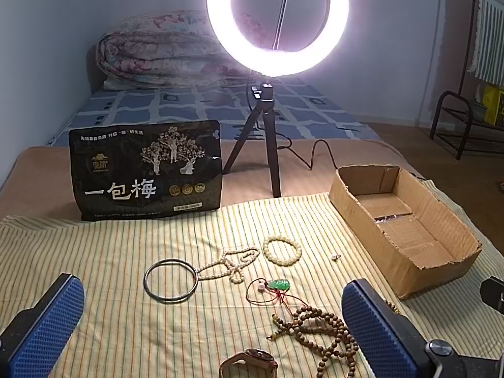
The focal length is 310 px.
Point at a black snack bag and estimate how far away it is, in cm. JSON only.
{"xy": [147, 169], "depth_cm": 47.8}
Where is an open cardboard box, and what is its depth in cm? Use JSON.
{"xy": [407, 225], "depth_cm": 48.1}
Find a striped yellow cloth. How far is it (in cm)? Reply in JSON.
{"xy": [117, 377], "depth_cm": 27.3}
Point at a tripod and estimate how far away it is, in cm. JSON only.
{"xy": [270, 138], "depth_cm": 55.4}
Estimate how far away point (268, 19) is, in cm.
154.8
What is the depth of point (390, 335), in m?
0.070
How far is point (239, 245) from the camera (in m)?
0.453
